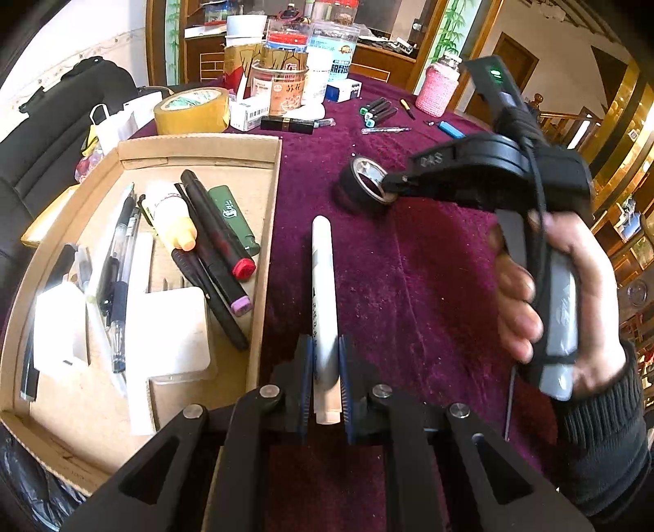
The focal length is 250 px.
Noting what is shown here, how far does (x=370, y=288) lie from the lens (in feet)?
0.644

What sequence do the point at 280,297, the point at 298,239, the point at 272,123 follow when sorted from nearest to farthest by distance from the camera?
1. the point at 280,297
2. the point at 298,239
3. the point at 272,123

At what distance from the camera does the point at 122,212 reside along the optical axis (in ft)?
0.557

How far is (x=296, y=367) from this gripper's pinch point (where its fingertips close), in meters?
0.037

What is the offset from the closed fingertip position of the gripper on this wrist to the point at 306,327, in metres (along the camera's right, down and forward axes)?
(-0.013, 0.001, 0.039)

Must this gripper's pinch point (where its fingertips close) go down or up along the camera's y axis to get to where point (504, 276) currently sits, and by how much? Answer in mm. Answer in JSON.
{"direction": "up", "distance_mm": 34}

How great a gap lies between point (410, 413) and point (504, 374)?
0.601 ft

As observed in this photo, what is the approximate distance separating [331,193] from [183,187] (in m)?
0.148

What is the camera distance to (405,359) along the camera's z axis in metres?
0.169

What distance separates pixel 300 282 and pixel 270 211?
0.185ft

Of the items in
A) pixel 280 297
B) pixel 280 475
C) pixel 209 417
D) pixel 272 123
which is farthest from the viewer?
pixel 272 123

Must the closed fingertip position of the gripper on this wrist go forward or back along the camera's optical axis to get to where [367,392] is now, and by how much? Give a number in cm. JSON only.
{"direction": "back", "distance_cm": 5.1}

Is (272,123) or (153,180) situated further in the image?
(272,123)

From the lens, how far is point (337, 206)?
0.788 feet

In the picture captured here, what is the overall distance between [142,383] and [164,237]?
100 millimetres

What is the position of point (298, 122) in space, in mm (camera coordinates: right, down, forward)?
(-38, -210, 298)

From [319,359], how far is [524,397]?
21.5cm

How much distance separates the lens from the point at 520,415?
0.506 feet

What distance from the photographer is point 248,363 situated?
0.463ft

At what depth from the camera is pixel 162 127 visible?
232 millimetres

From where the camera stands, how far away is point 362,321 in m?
0.179

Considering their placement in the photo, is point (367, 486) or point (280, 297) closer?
point (367, 486)

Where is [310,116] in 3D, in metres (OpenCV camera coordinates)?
(-0.022, -0.234, 0.318)

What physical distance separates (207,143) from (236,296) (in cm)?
17.9

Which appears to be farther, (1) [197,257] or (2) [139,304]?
(1) [197,257]

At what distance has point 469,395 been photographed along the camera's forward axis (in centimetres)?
16.1

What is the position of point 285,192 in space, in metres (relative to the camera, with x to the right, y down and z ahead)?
(-0.040, -0.082, 0.238)
